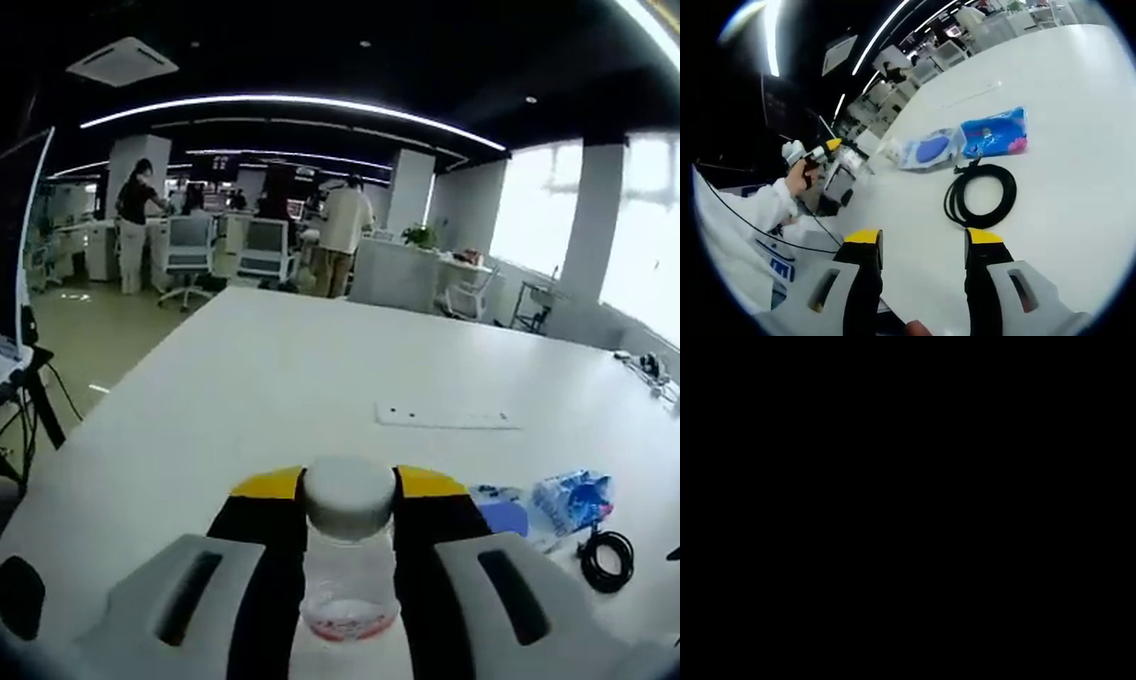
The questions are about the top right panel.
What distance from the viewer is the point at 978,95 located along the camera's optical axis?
1.265 feet

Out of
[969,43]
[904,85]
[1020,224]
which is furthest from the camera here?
[904,85]

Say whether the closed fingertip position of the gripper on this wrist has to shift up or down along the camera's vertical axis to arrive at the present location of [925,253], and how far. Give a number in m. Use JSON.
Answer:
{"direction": "down", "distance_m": 0.088}

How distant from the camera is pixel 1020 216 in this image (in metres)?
0.14

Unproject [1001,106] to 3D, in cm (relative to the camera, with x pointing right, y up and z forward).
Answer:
(18.7, 13.3, 28.5)

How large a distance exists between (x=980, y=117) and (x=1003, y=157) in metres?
0.14

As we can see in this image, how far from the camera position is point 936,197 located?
270 millimetres

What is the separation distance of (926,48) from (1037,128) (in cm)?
362.1

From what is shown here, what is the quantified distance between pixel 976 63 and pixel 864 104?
4.72m

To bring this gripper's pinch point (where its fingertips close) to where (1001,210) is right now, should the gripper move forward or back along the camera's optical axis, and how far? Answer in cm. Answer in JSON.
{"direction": "forward", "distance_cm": 3.3}

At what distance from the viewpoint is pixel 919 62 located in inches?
99.19

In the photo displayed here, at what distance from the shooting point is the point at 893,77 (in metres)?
3.19

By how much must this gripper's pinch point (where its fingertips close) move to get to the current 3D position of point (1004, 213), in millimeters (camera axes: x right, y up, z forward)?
(95, -6, 29)

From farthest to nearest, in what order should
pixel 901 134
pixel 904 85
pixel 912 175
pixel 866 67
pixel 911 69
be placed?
pixel 866 67 > pixel 904 85 > pixel 911 69 > pixel 901 134 > pixel 912 175

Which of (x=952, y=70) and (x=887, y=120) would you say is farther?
(x=887, y=120)

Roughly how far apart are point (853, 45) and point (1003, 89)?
4061mm

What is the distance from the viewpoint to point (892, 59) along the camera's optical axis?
12.936ft

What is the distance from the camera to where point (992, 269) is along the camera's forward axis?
5.2 centimetres

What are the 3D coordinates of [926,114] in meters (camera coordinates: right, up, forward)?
(0.027, 0.207, 0.593)

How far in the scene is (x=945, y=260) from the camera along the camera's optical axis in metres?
0.18

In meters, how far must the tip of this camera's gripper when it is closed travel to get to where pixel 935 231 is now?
0.11

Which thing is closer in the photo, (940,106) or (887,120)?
(940,106)

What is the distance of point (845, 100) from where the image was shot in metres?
4.25

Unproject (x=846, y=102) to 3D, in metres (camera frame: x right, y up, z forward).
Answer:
(-2.495, 2.097, 4.297)

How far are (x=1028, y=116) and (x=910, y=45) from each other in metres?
3.81

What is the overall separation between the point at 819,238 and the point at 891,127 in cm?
74.1
